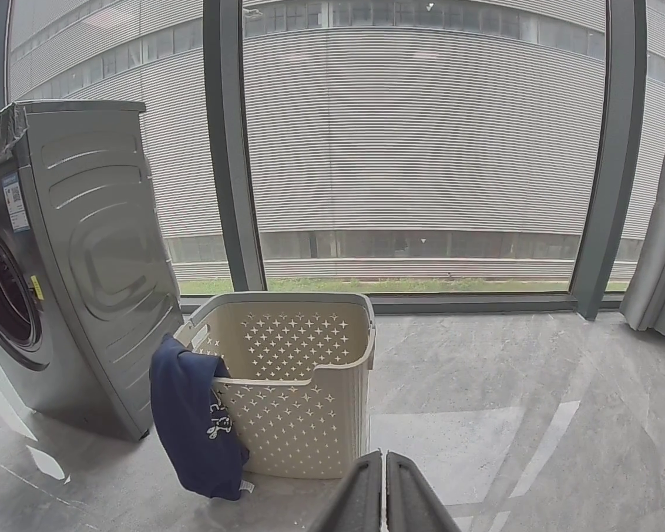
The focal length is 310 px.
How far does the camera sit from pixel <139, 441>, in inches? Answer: Looks like 27.4 inches.
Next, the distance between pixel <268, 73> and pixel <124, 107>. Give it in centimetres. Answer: Best guess: 55.5 centimetres.
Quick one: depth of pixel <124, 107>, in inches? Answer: Somewhere near 26.5 inches.
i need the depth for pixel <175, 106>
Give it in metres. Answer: 1.100 metres or so.
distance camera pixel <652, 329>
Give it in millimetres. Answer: Somewhere near 912 millimetres.
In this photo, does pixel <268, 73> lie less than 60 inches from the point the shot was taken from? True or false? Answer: True.
